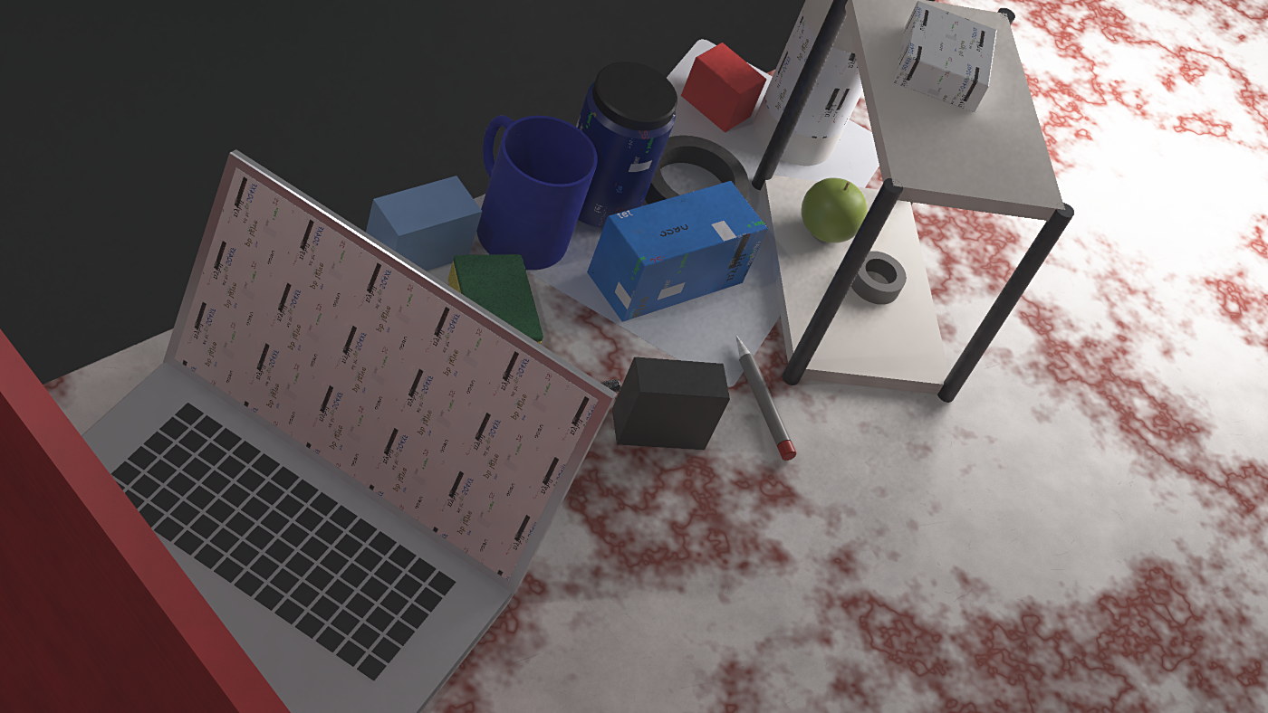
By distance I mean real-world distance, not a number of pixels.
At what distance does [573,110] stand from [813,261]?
1.303m

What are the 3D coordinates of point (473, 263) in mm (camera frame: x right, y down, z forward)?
(-142, -82, 1630)

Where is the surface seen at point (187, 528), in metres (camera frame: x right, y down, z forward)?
(-0.341, 0.132, 1.411)

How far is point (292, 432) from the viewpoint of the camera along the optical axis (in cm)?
147.6

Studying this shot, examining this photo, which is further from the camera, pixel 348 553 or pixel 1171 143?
pixel 1171 143

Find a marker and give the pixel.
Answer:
[765,403]

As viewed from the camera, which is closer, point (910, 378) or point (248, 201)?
point (248, 201)

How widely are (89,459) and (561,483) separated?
0.510m

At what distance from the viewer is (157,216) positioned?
2.636 metres

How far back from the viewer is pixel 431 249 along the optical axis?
5.350 ft

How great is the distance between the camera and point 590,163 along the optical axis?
1.651m

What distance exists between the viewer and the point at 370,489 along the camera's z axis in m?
1.467

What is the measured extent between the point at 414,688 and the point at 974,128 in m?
0.663

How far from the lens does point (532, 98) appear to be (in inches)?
118.08

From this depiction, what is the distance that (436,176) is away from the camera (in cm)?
283.1

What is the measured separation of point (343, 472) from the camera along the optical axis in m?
1.472

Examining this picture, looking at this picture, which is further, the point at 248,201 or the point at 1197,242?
the point at 1197,242

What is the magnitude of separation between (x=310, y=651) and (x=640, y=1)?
6.739 ft
